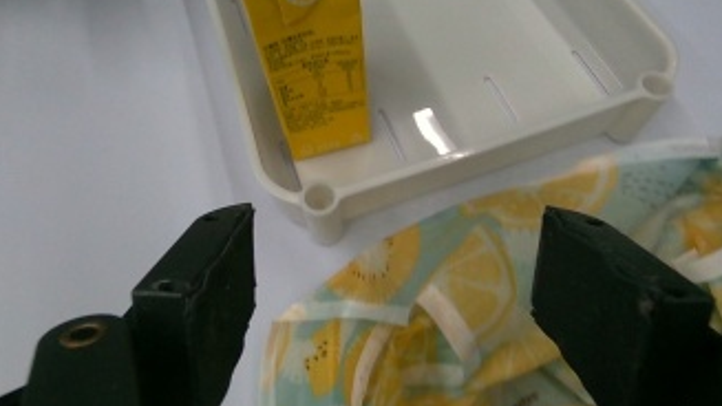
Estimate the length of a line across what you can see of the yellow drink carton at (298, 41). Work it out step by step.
True span ≈ 3.9 cm
Edges: (259, 48), (361, 30)
Apparent span = sqrt((361 - 259)^2 + (48 - 30)^2) = 104 px
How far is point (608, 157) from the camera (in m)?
0.167
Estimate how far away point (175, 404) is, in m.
0.069
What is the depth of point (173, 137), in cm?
26.4
